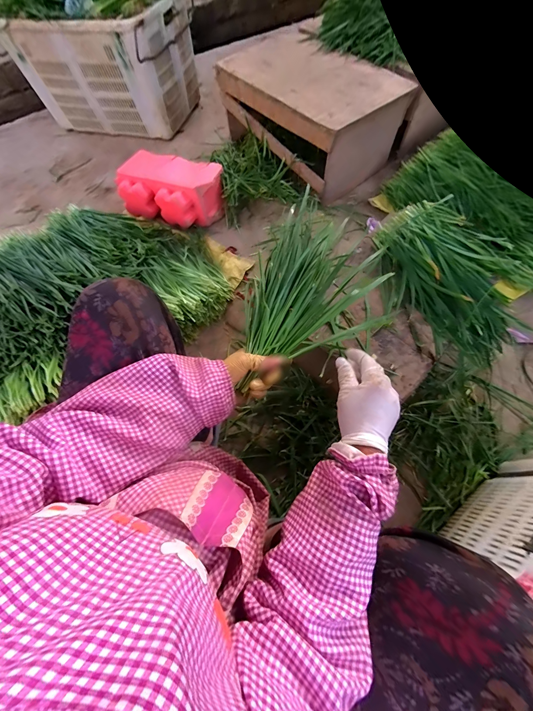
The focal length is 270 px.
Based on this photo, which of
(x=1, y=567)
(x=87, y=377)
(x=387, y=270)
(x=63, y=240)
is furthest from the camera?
(x=63, y=240)

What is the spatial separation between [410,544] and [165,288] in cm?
72.6

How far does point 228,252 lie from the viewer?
0.919 metres

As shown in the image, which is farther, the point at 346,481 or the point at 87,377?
the point at 87,377

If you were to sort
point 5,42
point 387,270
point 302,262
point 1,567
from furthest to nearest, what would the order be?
point 5,42 > point 387,270 > point 302,262 > point 1,567

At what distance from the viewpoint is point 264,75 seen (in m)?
0.939

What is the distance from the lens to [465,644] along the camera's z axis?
234 millimetres

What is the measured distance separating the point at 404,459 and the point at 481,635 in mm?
470

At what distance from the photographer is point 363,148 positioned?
2.929 feet

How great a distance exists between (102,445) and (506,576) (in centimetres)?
43.9

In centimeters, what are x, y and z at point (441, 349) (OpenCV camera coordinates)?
(35.6, -1.3, 55.2)

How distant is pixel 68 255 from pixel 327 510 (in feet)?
2.847

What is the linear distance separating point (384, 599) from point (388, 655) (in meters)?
0.040

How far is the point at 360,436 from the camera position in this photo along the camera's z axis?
0.946ft

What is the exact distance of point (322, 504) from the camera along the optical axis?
292 millimetres

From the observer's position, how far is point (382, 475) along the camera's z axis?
0.277 meters

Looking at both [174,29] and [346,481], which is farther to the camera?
[174,29]

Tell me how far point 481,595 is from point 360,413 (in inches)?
7.41

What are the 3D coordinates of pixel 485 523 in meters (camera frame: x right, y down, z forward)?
(0.399, 0.306, 0.494)

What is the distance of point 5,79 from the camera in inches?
58.05

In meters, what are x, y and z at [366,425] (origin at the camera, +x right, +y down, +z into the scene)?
(0.108, 0.076, 0.292)

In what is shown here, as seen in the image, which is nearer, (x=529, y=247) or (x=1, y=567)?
(x=1, y=567)

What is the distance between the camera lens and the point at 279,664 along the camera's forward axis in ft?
0.751
